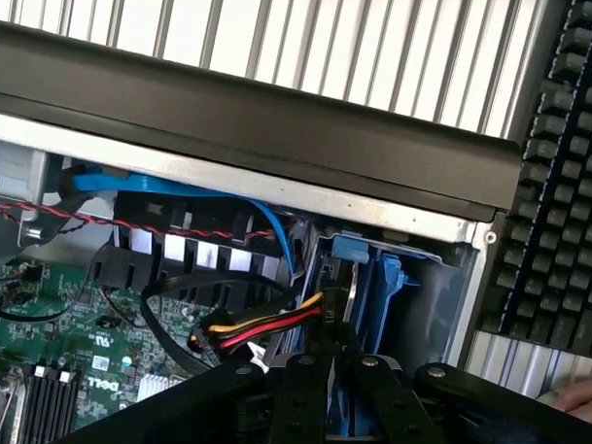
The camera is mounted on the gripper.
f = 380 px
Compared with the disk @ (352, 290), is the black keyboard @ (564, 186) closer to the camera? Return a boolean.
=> false
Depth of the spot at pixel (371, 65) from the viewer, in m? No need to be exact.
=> 0.33 m
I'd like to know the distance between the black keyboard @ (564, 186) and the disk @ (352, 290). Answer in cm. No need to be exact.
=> 22 cm
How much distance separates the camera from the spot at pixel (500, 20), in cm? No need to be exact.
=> 33 cm
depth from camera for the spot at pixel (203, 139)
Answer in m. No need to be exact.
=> 0.16 m
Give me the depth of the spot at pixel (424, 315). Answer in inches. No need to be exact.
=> 8 in
